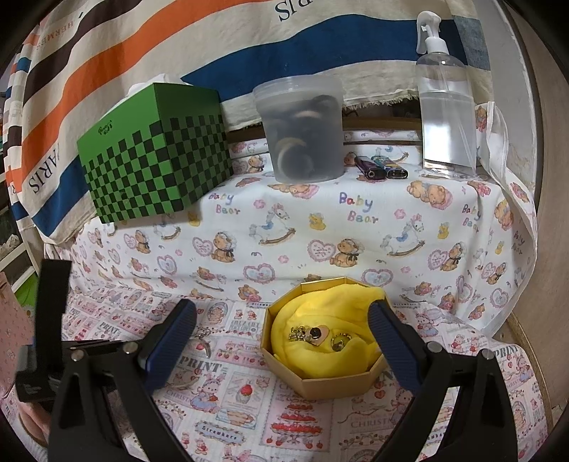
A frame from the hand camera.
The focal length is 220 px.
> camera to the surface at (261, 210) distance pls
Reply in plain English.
Depth: 207 mm.
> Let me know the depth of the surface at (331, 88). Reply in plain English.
I'd estimate 161 mm.
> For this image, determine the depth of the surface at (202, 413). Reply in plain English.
Somewhere near 136 mm.
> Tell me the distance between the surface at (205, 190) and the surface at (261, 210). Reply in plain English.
76 mm or so.
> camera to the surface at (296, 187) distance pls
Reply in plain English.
Maybe 198 mm.
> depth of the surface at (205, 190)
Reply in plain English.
231 mm from the camera.
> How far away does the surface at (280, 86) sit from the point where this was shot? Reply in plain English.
Close to 158 mm.
